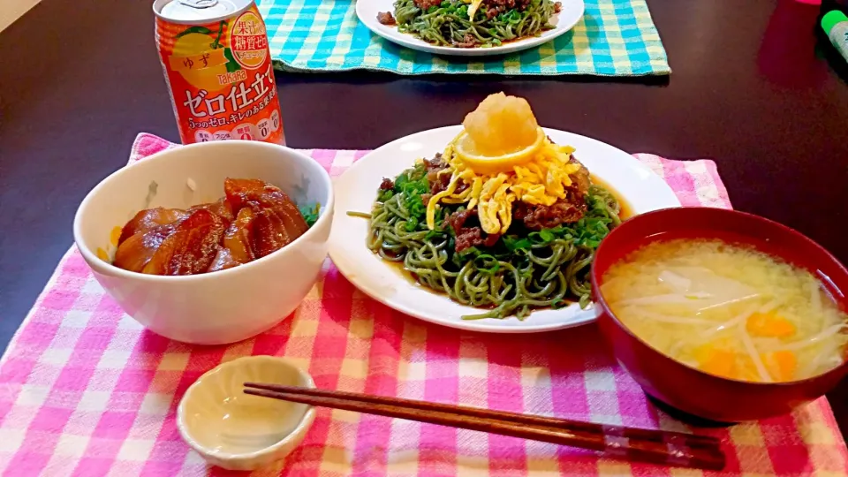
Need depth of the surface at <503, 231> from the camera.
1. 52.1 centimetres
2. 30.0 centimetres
1.
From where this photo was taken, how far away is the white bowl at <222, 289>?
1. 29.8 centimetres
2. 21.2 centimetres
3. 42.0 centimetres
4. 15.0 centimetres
3.
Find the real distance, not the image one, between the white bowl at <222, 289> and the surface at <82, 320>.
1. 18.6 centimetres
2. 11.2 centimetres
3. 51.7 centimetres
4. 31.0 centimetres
2.
